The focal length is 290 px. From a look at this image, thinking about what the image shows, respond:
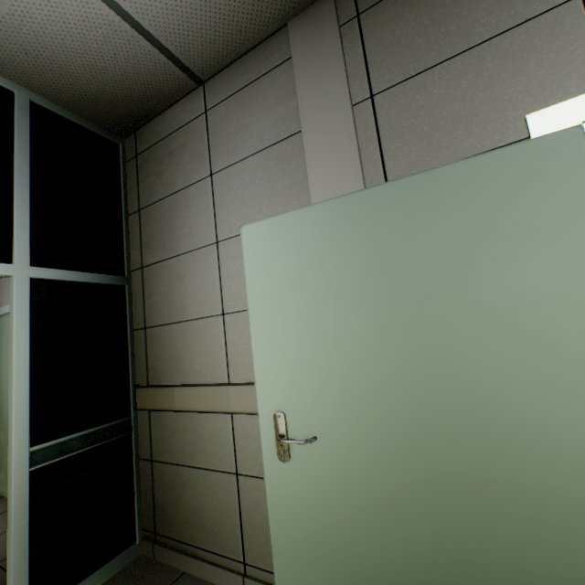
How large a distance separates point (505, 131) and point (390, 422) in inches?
51.3

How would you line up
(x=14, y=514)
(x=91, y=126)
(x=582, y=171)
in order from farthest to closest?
(x=91, y=126) > (x=14, y=514) > (x=582, y=171)

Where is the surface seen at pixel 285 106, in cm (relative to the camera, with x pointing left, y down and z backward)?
(4, -112, -176)

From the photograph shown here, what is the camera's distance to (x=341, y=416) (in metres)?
1.29

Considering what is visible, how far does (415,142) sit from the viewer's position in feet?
4.57

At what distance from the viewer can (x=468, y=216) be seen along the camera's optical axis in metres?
1.15

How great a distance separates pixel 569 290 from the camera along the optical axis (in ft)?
3.30

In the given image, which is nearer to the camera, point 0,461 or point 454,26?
point 454,26

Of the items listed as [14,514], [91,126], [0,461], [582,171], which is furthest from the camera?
[0,461]

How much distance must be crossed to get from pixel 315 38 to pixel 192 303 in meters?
1.78

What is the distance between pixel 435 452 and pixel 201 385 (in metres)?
1.38

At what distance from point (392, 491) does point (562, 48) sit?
187cm

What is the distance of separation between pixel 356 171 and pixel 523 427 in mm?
1286

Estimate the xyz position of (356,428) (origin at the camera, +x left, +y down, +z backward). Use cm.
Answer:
(-28, 58, -126)

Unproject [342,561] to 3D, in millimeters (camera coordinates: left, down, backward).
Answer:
(-212, 1144, -1243)

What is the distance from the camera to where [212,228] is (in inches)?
78.7

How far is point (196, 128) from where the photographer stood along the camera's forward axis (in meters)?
2.14

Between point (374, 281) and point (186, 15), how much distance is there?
1.84 meters

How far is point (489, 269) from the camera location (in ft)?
3.63

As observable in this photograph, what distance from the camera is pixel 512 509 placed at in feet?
3.36

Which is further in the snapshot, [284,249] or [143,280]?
[143,280]

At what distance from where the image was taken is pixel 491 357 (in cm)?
108
